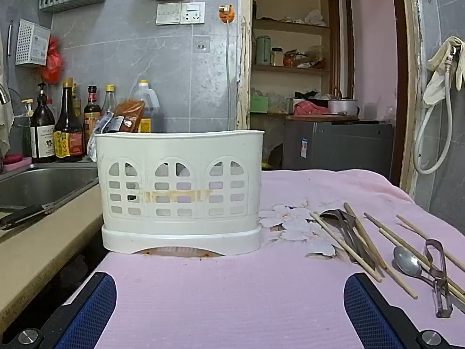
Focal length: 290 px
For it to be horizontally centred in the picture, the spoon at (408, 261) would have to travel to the left.
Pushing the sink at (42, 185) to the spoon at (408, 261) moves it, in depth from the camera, closer
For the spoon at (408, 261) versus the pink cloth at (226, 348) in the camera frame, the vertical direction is up.
